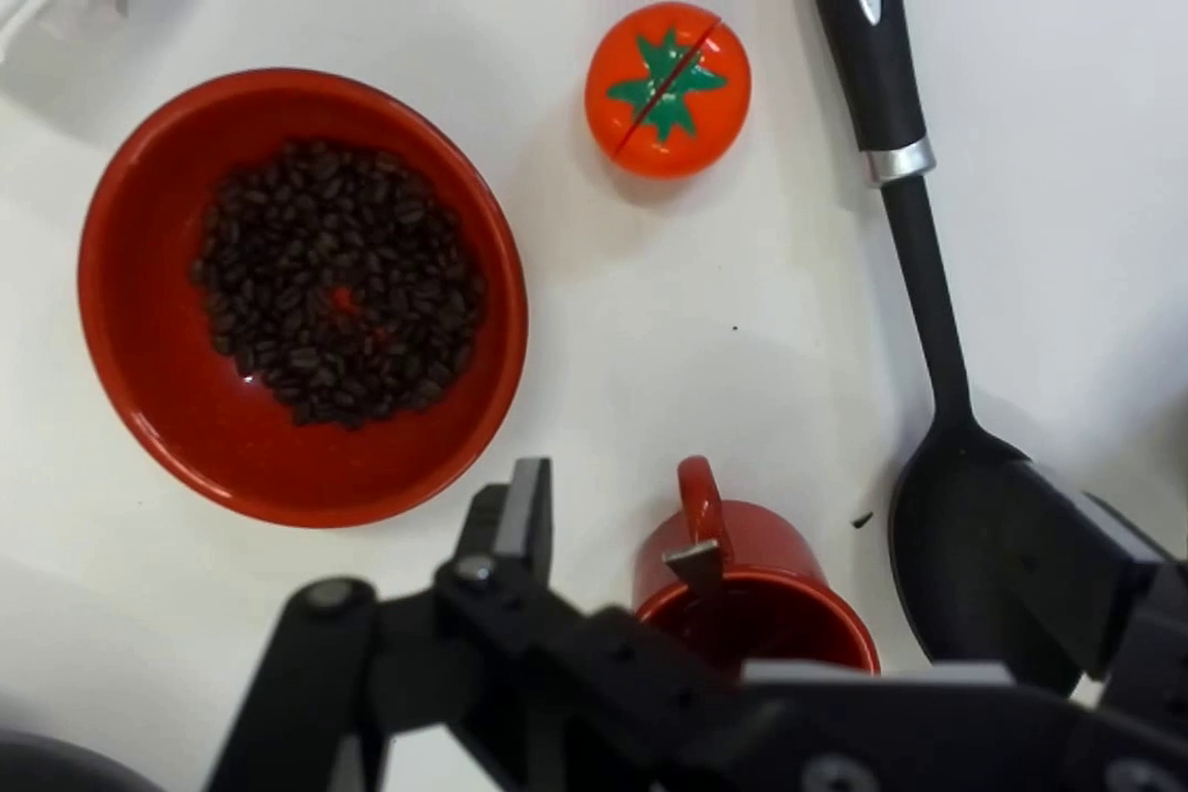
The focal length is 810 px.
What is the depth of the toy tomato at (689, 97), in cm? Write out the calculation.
True size ≈ 5.6 cm
Opposite edges: (590, 64), (745, 116)
Size in pixels = √((745 − 590)² + (116 − 64)²) = 163 px
Distance = focal length × true size ÷ size in pixels = 810 × 5.6 ÷ 163 = 27.8 cm
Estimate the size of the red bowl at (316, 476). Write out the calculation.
True size ≈ 16.4 cm
Opposite edges: (135, 131), (468, 465)
Size in pixels = √((468 − 135)² + (465 − 131)²) = 472 px
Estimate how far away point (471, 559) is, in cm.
11.6
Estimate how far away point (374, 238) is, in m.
0.322
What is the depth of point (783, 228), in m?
0.321
